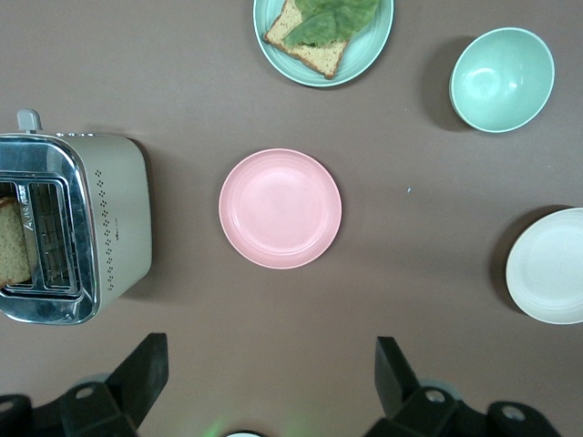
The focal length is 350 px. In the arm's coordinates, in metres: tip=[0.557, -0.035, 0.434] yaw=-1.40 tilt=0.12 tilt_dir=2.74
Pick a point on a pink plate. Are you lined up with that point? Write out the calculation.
Pink plate: at (281, 209)
Spot straight below the gripper: (305, 209)
Gap right in the picture: about -0.041 m
Gap up in the picture: about 0.001 m
Picture right, in the arm's axes = (cos(yaw), sin(yaw)) = (cos(-1.40), sin(-1.40)) = (0.170, -0.985)
Picture up, in the arm's axes = (-sin(yaw), cos(yaw)) = (0.985, 0.170)
Move = gap right * picture right + gap up * picture up = -0.041 * (0.170, -0.985) + 0.001 * (0.985, 0.170) = (-0.006, 0.041) m
New position = tip + move = (0.557, -0.035) + (-0.006, 0.041) = (0.551, 0.006) m
Distance to move = sqrt((-0.006)^2 + 0.041^2) = 0.041 m
Lined up (within 0.02 m)? 0.041 >= 0.02, so no
